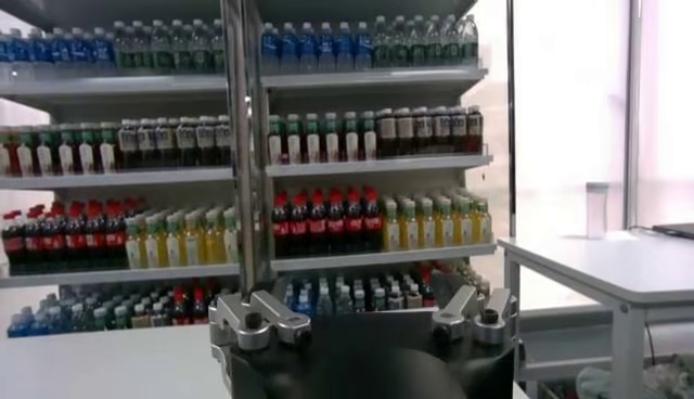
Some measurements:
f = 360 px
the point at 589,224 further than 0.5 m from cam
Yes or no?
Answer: yes
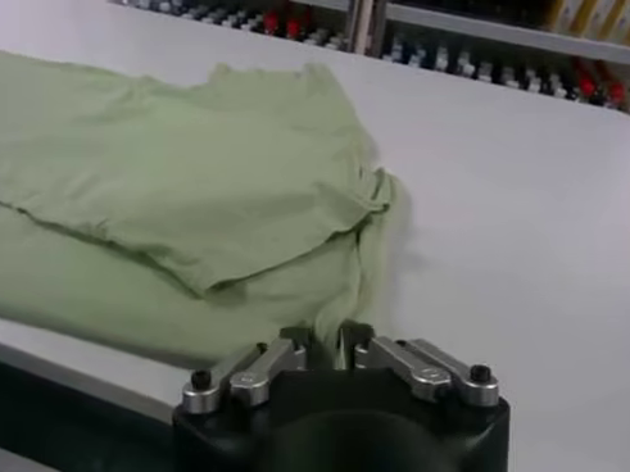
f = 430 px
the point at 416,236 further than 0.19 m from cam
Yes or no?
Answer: yes
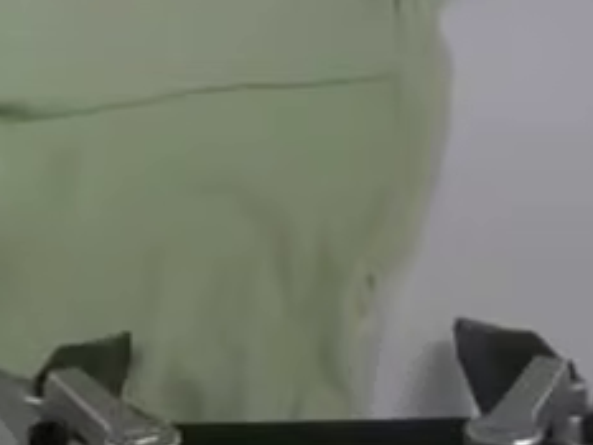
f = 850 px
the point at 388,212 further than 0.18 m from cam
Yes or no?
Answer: yes
